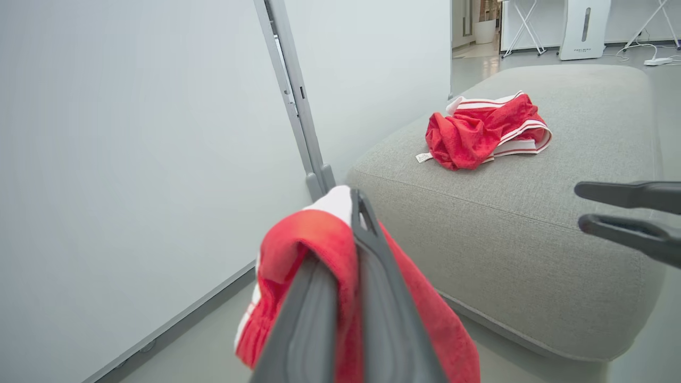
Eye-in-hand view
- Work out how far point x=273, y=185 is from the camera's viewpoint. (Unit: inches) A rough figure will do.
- Approx. 30 inches.
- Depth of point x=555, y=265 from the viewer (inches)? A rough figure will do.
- Approx. 14 inches.
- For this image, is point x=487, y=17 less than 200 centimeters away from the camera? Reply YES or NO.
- NO.
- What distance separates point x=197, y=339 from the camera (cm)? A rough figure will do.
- Approx. 66 centimeters.
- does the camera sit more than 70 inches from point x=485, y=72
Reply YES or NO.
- YES.
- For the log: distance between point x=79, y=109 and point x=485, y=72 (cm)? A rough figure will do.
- Approx. 289 centimeters.
